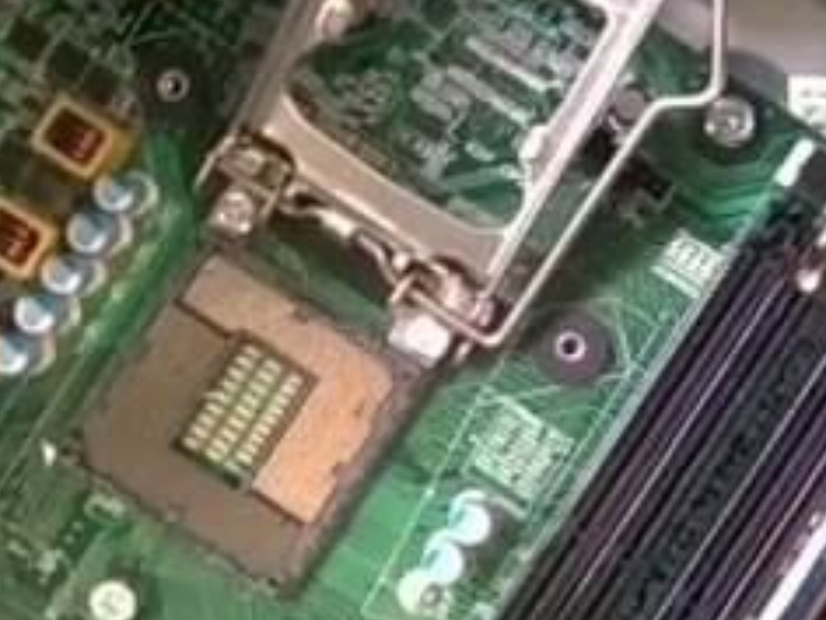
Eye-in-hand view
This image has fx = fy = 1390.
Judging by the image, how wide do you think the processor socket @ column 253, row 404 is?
40 mm
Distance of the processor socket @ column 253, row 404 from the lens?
218 mm
